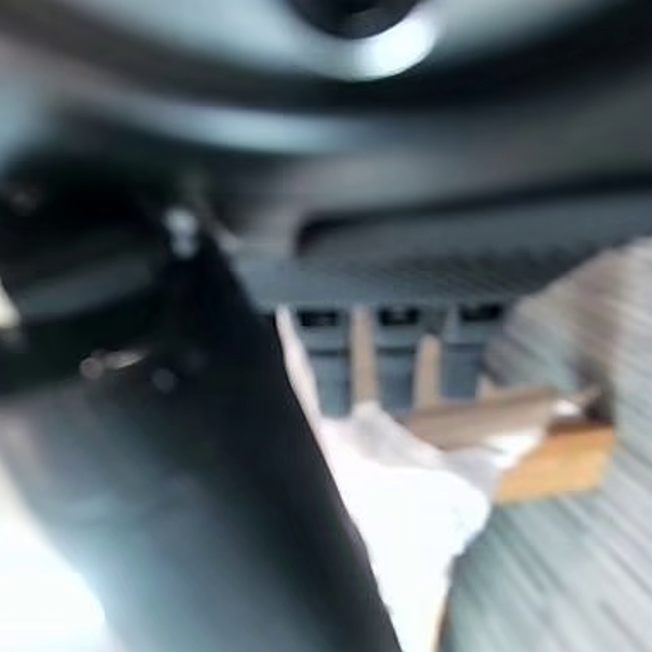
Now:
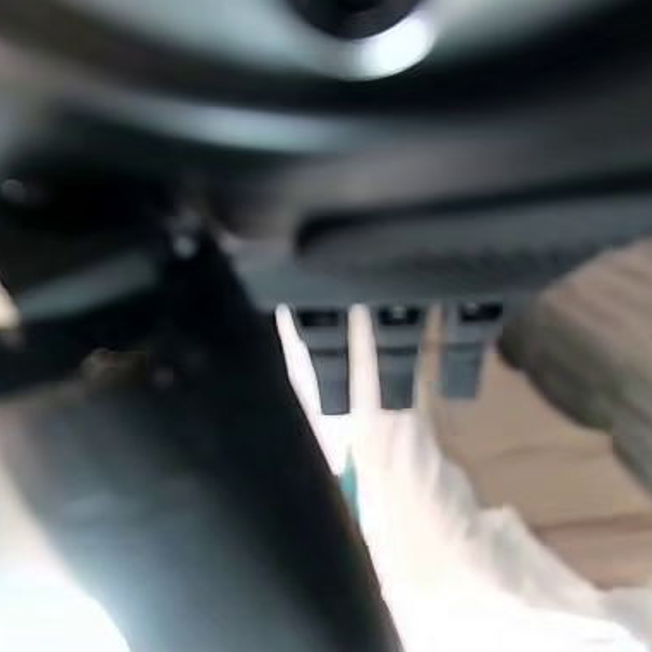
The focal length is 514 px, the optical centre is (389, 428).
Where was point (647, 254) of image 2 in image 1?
hidden
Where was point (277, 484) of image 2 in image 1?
on the gripper
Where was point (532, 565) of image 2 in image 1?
[387, 436]
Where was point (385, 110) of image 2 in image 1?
on the gripper
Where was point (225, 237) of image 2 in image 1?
on the gripper
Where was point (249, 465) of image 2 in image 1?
on the gripper
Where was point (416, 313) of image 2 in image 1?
on the gripper
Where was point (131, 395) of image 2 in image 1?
on the gripper
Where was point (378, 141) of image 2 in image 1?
on the gripper
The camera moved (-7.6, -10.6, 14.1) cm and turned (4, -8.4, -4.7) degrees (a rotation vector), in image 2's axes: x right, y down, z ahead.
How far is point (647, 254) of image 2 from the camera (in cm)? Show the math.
Match in image 1: hidden, so can't triangulate
Estimated depth ≈ 119.8 cm
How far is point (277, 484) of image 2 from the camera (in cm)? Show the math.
Match in image 1: it moves with the camera, so can't triangulate
Estimated depth ≈ 6.5 cm
